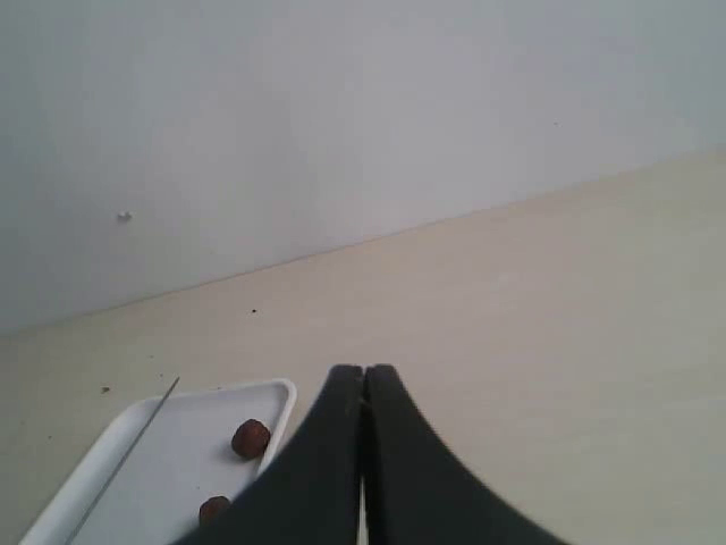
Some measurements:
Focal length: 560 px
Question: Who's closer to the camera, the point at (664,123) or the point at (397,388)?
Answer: the point at (397,388)

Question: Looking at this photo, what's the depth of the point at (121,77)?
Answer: 64.4cm

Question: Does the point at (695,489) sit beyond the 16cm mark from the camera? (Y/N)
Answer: Y

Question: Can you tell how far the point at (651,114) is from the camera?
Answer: 61.0cm

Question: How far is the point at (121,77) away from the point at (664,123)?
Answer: 60.6cm

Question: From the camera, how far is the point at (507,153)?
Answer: 64.6cm

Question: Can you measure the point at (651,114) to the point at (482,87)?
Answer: 18.4cm

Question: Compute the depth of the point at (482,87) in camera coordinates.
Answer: 61.2cm

